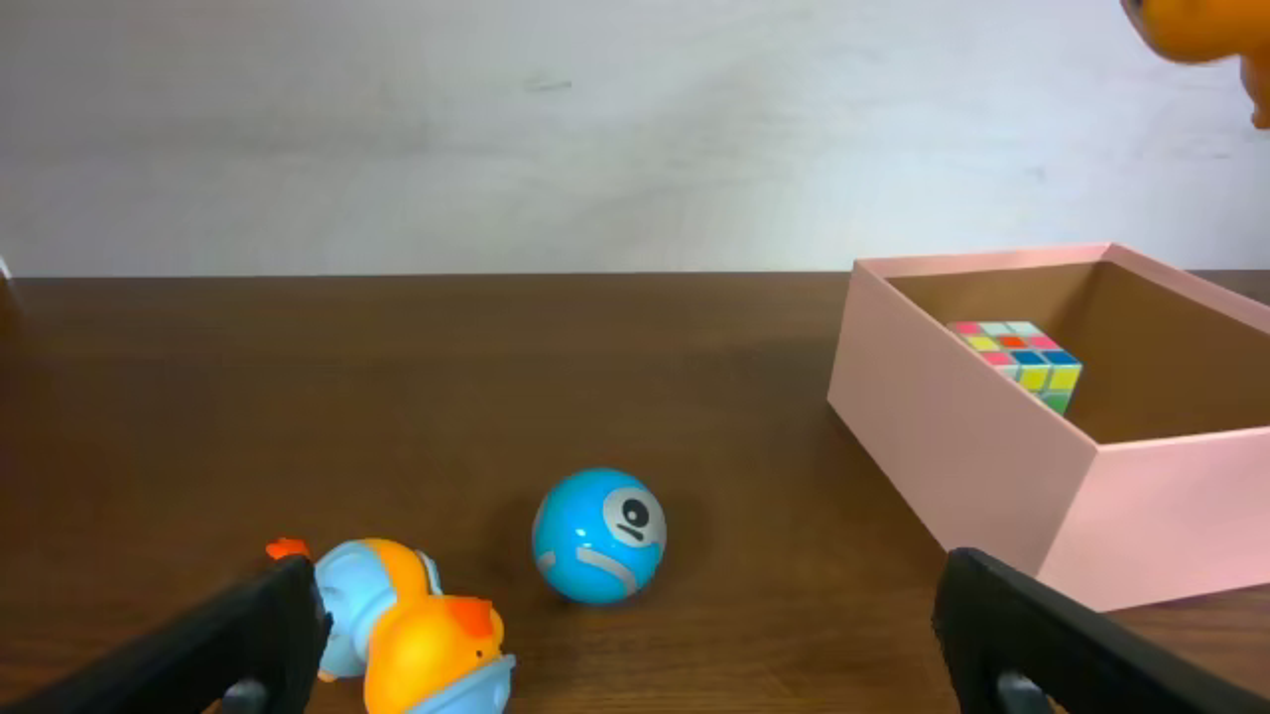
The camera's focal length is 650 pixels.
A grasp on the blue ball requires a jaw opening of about 0.055 m.
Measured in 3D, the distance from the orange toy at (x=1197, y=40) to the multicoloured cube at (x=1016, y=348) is 0.208 m.
